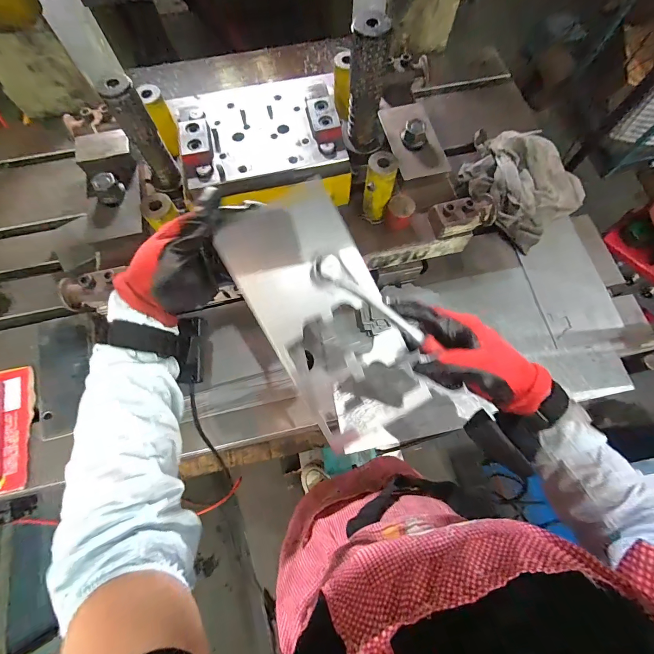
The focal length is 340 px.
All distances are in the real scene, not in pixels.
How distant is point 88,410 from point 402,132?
0.567 meters

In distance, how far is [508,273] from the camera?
2.131 ft

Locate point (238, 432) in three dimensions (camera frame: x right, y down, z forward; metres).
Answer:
(-0.147, 0.174, 0.560)

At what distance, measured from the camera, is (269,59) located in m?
1.152

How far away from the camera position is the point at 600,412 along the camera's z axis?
169.3 centimetres

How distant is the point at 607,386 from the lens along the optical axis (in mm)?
592

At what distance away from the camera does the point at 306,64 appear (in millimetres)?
1132

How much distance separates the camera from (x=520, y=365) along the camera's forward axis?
32.9 centimetres

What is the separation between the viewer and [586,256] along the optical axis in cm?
66.1

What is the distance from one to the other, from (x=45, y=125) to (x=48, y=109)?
4.3 centimetres

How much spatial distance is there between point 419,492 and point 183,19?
88.81 inches

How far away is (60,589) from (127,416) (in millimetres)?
115

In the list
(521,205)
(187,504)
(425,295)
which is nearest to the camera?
(425,295)

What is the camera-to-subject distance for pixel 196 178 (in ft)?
1.492

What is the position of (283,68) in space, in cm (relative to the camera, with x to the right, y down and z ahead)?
(-14.7, -86.9, 114.1)

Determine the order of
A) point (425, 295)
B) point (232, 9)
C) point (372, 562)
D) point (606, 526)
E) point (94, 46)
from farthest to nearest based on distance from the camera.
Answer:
point (232, 9)
point (94, 46)
point (425, 295)
point (606, 526)
point (372, 562)

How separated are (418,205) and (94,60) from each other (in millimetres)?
829

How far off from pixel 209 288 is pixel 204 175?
199 millimetres

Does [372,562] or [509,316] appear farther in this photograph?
[509,316]

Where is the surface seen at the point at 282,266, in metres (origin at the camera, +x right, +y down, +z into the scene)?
(-0.045, -0.061, 0.339)

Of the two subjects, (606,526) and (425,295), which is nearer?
(606,526)

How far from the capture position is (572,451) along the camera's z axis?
0.325 m

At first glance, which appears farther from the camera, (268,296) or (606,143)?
(606,143)
